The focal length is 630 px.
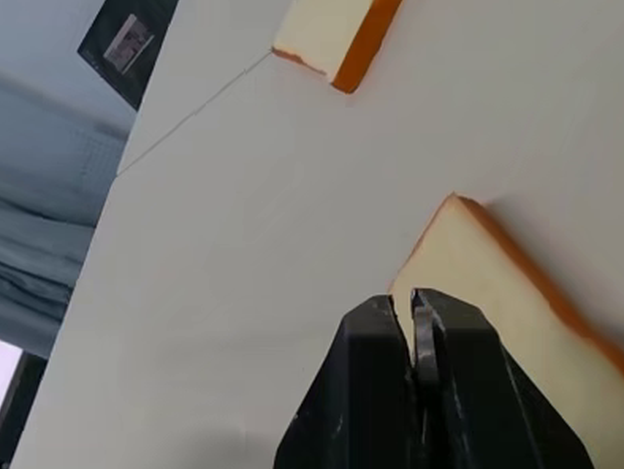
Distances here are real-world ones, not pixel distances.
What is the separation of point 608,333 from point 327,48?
199mm

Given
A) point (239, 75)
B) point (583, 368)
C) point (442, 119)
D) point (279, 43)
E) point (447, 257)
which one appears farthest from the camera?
point (239, 75)

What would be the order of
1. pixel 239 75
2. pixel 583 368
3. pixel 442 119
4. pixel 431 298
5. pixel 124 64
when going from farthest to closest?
pixel 124 64 → pixel 239 75 → pixel 442 119 → pixel 583 368 → pixel 431 298

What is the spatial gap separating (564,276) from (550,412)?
0.082 metres

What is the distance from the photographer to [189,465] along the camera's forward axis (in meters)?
0.279

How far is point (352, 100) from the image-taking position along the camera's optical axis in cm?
27.6

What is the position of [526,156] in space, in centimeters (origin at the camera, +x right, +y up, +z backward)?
(5.9, 2.1, -17.0)

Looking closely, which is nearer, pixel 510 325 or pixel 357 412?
pixel 357 412

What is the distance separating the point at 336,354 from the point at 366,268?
143mm

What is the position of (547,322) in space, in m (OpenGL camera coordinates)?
(0.049, -0.019, -0.129)

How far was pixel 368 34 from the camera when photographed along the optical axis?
0.271 metres

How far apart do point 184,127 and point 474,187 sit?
383 mm

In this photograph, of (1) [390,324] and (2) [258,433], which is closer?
(1) [390,324]

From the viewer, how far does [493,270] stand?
147mm

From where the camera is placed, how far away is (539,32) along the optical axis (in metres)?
0.186

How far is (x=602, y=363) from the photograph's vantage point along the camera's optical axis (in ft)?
0.383

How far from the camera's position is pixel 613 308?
0.130 meters

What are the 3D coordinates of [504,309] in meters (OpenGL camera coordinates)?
(0.043, -0.017, -0.139)

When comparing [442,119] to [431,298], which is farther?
[442,119]

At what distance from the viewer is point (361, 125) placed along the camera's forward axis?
0.260 m

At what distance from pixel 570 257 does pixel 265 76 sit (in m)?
0.279

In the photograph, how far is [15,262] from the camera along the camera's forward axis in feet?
4.202

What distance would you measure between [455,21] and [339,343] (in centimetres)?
18.3
